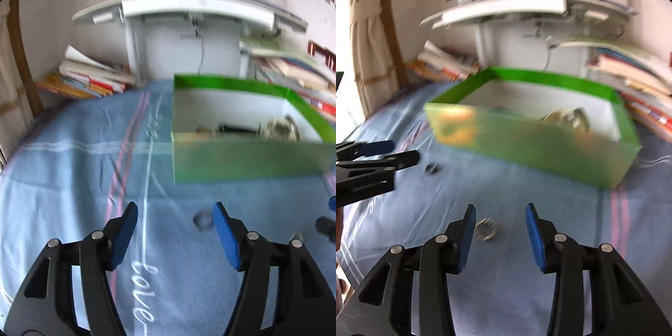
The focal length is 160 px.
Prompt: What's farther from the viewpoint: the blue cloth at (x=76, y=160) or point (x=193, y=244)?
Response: The blue cloth at (x=76, y=160).

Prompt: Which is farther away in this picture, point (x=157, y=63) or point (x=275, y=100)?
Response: Point (x=157, y=63).

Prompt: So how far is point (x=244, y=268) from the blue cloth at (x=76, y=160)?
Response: Roughly 10.3 in.

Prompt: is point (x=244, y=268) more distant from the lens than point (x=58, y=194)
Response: No.

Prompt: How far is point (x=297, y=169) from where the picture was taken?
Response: Roughly 6.6 in.

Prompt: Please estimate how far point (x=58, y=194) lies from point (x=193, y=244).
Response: Roughly 7.7 in.

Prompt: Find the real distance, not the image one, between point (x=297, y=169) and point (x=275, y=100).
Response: Roughly 8.1 in.

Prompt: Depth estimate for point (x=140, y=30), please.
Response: Roughly 14.1 in.

